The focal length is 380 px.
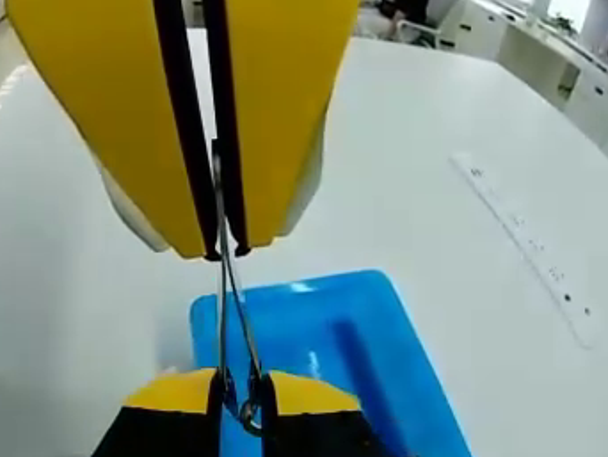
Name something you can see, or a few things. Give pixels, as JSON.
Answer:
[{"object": "thin tweezers", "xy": [230, 304]}]

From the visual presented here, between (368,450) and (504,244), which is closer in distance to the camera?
(368,450)

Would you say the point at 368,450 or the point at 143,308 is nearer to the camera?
the point at 368,450

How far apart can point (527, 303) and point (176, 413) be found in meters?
0.341

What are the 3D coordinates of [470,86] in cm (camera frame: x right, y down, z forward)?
(36.2, -28.9, 70.2)

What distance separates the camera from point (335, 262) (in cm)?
30.3

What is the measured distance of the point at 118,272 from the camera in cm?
25.0

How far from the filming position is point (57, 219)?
268 mm

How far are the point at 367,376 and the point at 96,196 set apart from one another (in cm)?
26.5

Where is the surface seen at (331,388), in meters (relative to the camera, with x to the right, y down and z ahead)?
(0.008, 0.043, 0.095)

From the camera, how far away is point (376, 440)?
7.3 centimetres

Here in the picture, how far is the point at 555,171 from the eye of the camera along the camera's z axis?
1.726 feet

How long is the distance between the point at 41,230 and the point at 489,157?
1.806ft

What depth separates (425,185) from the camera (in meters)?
0.405

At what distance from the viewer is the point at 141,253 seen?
267 mm

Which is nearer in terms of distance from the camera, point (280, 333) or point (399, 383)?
point (399, 383)

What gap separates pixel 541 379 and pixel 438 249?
0.518 ft

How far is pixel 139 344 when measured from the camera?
0.715 ft
